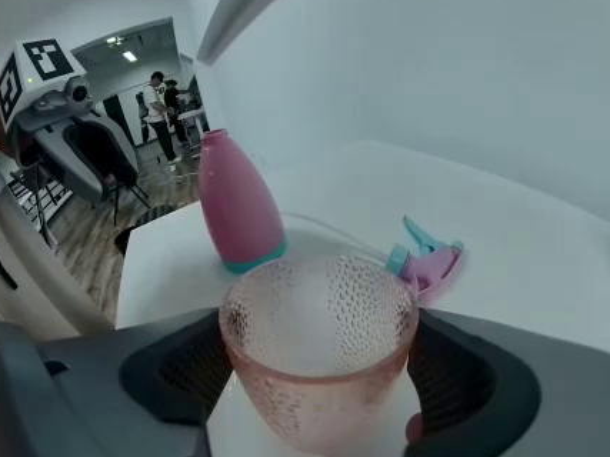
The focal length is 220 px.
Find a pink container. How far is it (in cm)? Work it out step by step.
Position in the image: (243, 220)
Edges: (203, 211), (265, 185)
Apparent size = √((265 - 203)² + (211 - 185)²) = 67 px
Real size ≈ 6.7 cm
Distance from the camera = focal length × real size / apparent size = 220 × 6.7 / 67 = 22.0 cm
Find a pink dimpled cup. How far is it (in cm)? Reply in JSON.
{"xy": [316, 332], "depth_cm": 10.0}
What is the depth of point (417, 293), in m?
0.173
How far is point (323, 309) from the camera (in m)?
0.101
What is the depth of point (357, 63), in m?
0.571
